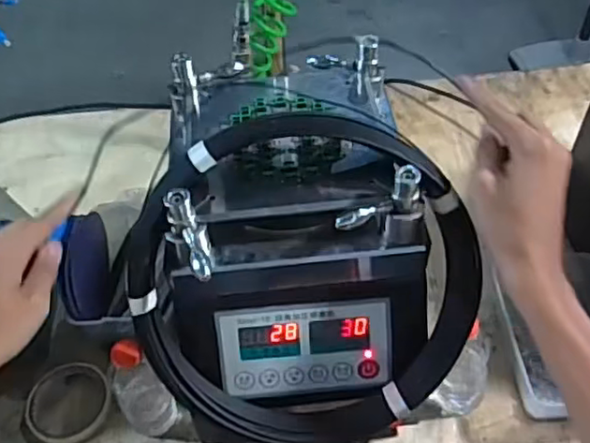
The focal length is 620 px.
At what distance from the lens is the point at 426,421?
65.2cm

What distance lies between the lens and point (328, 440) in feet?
1.770

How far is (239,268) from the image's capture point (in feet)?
1.637

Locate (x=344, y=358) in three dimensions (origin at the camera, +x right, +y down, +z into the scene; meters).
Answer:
(0.044, 0.122, 0.555)

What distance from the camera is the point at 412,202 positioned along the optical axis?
487 mm

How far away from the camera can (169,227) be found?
478 millimetres

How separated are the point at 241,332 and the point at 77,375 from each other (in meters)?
0.274

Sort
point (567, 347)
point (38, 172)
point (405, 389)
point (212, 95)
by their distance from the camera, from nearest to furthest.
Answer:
point (567, 347) → point (405, 389) → point (212, 95) → point (38, 172)

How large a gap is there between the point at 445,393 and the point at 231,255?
30.5cm

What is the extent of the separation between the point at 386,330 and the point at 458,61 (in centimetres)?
179.0

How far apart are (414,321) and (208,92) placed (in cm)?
28.5

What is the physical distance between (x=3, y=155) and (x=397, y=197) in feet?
2.291

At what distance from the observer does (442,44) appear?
2.163 m

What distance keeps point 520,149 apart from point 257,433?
312mm

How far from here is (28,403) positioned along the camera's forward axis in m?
0.682

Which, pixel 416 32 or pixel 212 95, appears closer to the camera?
pixel 212 95

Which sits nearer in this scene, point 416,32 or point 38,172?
point 38,172

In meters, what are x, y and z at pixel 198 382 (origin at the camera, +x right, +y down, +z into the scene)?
(-0.081, 0.135, 0.522)

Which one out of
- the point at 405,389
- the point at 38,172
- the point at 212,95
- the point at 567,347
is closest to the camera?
the point at 567,347

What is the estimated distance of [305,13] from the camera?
223.1 centimetres

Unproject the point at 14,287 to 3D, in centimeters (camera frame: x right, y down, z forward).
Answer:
(-20.4, 4.8, 45.3)

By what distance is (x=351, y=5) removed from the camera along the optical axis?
8.311ft

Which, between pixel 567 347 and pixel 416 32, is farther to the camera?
pixel 416 32
